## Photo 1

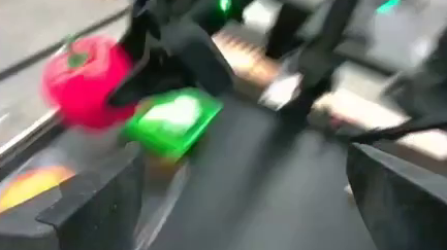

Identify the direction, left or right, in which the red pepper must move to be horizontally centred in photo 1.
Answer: right
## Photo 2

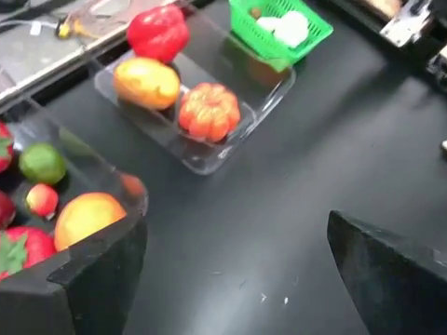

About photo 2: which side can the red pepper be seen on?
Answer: left
